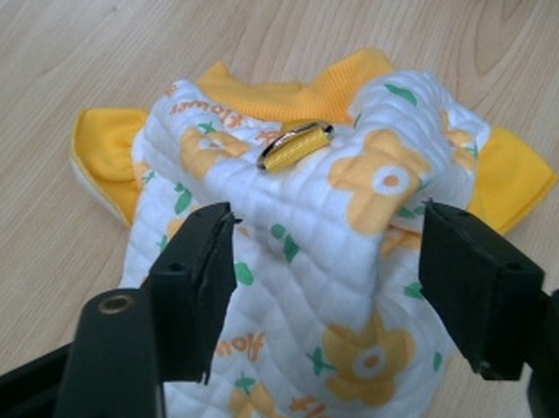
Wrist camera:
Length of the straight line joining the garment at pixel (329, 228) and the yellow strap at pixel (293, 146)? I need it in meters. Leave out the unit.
0.027
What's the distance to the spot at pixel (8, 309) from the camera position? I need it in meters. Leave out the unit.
0.187
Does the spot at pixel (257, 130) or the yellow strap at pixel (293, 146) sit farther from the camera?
spot at pixel (257, 130)
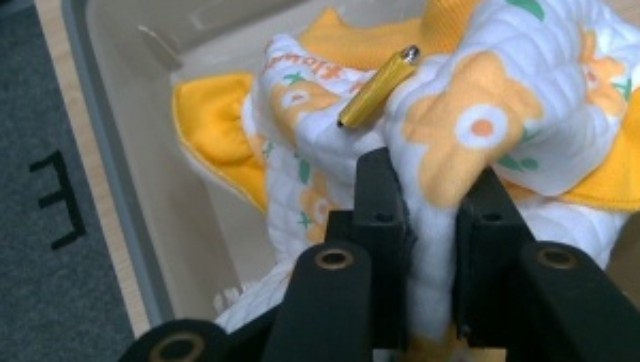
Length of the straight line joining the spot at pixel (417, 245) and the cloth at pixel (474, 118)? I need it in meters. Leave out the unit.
0.027
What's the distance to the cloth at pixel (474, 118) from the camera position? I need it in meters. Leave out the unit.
0.085
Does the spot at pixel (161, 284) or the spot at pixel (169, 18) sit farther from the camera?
spot at pixel (169, 18)
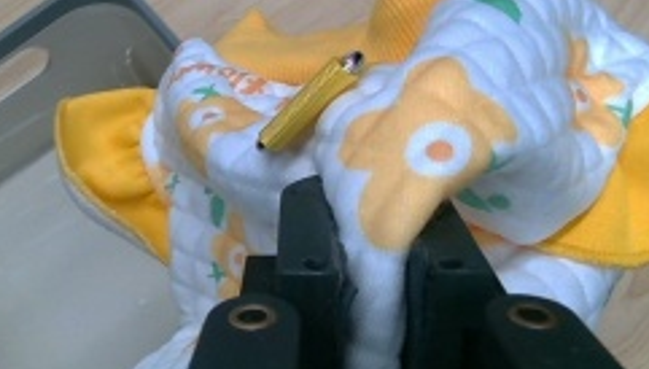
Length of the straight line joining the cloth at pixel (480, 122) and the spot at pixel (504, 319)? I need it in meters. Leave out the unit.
0.035
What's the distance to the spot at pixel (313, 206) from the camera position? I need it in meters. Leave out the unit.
0.095
